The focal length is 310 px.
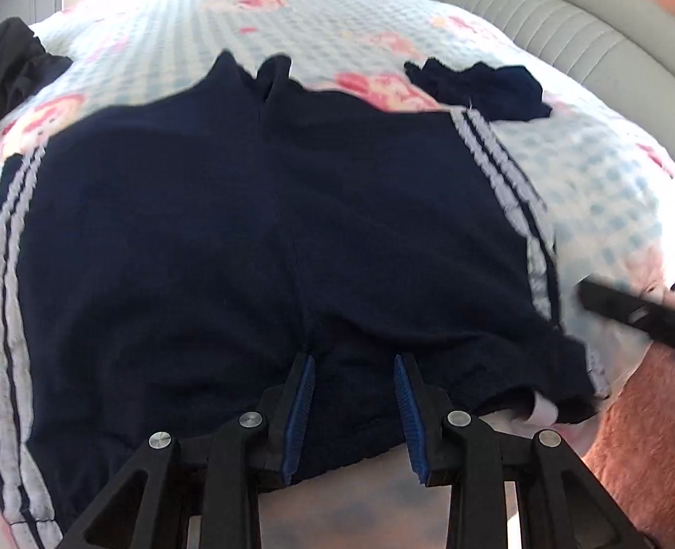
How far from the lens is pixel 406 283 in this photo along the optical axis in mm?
122

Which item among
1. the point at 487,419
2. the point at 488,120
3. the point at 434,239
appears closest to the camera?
the point at 487,419

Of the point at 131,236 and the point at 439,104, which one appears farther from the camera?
the point at 439,104

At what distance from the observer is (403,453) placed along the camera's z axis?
0.319ft

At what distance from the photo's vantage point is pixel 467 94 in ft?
1.001

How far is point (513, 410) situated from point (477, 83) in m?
0.406

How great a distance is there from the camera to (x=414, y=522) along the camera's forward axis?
0.287 ft

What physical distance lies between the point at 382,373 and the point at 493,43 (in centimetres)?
73.3

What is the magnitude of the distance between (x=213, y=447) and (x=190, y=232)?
0.273 ft

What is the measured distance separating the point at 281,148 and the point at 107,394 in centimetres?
14.3

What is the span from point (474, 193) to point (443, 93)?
0.206 metres

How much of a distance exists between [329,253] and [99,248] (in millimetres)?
101

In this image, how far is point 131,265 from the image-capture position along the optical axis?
100 mm

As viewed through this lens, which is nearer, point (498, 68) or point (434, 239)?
point (434, 239)

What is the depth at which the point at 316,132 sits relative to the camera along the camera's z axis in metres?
0.175

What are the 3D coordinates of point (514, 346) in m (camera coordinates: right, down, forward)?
(0.079, 0.032, 0.119)

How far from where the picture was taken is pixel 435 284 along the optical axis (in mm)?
124

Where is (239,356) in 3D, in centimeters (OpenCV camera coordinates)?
(-3.4, 2.8, 10.0)

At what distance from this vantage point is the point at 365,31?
1.449 feet

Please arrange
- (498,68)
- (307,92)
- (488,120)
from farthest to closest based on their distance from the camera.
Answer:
(498,68)
(488,120)
(307,92)

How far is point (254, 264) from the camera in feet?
0.376

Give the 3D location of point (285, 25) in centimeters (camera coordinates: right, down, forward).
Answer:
(-9.1, -41.0, 37.9)

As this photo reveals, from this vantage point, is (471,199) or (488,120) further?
(488,120)
